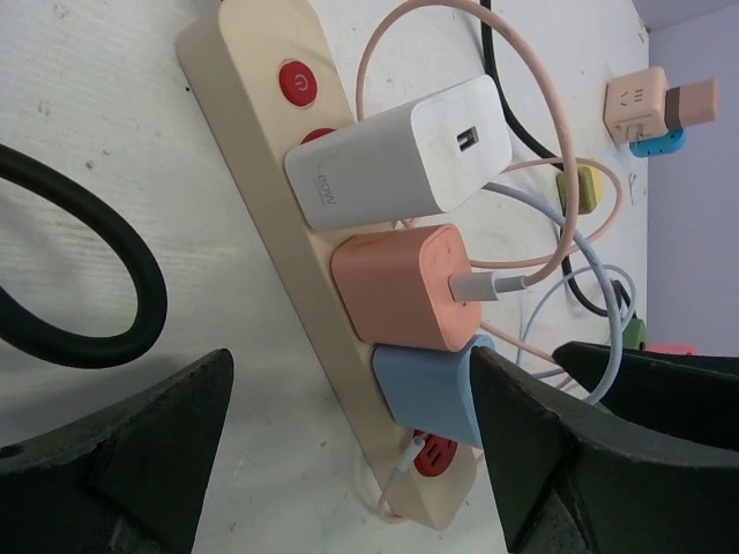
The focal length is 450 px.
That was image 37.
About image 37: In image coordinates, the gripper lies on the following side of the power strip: right.
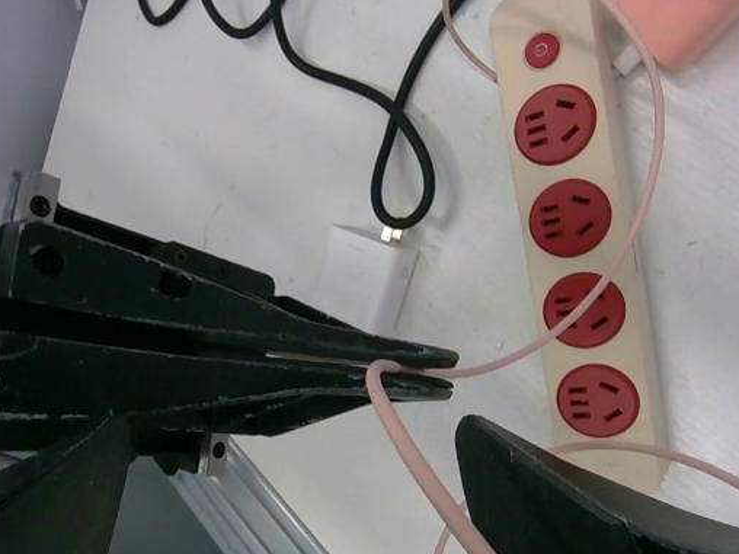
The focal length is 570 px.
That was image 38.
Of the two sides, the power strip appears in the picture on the right.
